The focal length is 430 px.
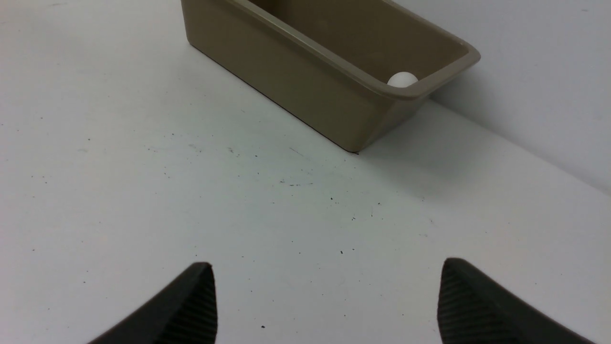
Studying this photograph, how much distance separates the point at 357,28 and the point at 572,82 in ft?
0.868

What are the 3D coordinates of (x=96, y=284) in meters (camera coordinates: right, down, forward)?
(-0.128, 0.062, 0.255)

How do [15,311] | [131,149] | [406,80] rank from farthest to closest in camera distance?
[406,80], [131,149], [15,311]

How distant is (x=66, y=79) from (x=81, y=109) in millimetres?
46

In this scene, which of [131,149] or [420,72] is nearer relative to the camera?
[131,149]

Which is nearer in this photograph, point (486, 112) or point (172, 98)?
point (172, 98)

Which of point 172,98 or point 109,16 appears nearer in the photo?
point 172,98

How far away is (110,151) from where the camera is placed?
0.338m

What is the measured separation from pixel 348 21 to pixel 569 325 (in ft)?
1.384

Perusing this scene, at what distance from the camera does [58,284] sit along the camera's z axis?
0.249 m

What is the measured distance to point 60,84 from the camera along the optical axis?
37.8cm

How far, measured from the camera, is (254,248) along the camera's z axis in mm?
310

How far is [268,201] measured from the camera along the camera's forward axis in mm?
348

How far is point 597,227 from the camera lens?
47.1 centimetres

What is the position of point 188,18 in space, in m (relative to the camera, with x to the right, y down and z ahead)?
(-0.135, -0.173, 0.466)

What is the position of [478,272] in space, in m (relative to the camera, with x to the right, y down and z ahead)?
(0.040, 0.023, 0.107)

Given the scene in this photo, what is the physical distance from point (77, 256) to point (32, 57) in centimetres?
23.2

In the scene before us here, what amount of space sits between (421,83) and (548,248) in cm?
20.2

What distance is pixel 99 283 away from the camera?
10.11 inches

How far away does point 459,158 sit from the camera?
0.492 m

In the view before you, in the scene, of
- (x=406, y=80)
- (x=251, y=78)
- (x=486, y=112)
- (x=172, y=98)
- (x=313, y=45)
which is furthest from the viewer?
(x=486, y=112)

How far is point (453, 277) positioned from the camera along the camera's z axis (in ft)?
0.353

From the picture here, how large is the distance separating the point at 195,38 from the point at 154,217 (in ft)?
0.843
